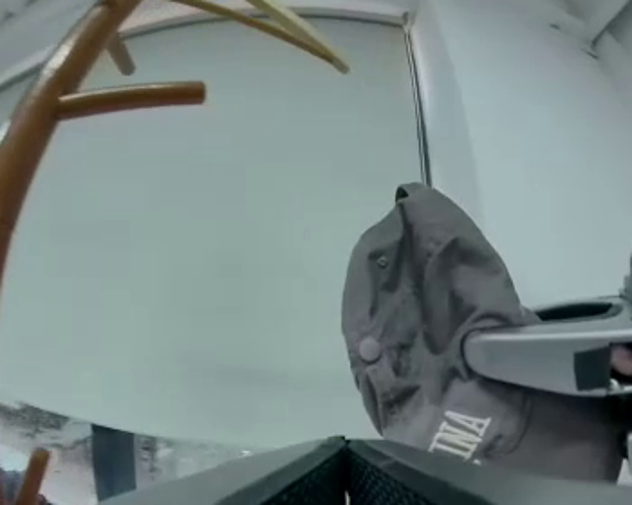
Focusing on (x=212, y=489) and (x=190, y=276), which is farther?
(x=190, y=276)

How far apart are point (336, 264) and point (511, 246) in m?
0.410

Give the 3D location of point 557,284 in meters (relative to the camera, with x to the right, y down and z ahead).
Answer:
(0.516, 0.047, 0.461)

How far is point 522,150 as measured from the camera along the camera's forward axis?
0.581m

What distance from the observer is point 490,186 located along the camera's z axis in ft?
1.760

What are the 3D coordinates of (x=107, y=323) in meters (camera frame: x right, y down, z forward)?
(-0.582, 0.174, 0.643)

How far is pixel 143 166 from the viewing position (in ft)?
2.619

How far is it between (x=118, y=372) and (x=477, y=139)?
1084mm

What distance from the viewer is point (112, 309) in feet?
2.152

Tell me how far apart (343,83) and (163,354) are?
3.362 ft

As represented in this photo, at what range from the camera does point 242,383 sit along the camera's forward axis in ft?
1.970

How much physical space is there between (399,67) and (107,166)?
3.606 feet

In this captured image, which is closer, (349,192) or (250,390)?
(250,390)

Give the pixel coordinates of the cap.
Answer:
(432, 330)

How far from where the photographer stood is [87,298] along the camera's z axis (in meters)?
0.665

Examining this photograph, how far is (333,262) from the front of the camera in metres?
0.700

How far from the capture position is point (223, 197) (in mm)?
760

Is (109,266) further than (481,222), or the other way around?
(109,266)
